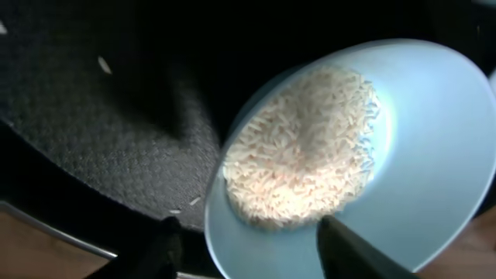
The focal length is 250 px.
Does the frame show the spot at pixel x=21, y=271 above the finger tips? No.
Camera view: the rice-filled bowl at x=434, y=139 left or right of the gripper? For the rice-filled bowl at x=434, y=139, it's right.
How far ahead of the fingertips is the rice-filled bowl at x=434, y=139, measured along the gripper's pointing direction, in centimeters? Estimated 3.5 cm.
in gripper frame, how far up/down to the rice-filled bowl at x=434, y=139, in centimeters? It's 2.1 cm up in the gripper's frame.
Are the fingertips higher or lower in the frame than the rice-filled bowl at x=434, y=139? The fingertips are lower in the frame.
